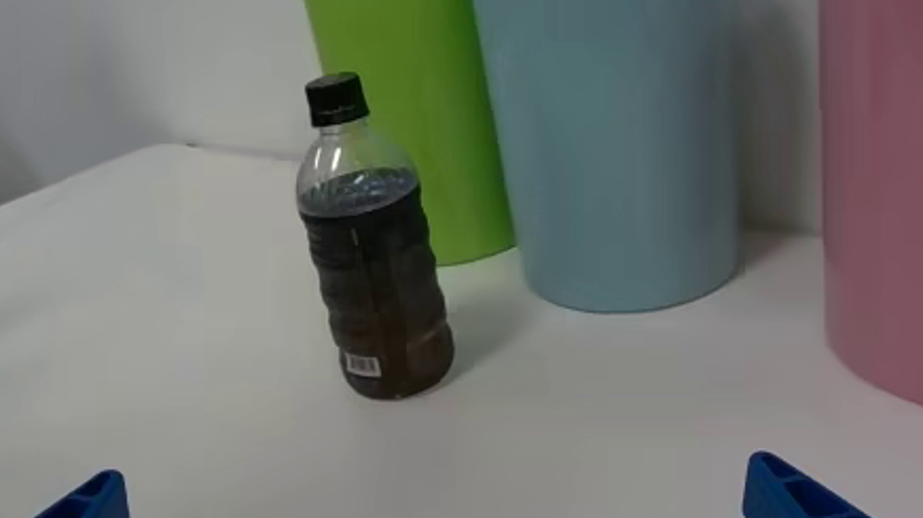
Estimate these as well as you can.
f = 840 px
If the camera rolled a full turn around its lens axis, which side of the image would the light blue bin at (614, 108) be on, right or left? right
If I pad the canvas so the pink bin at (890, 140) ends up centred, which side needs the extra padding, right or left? right
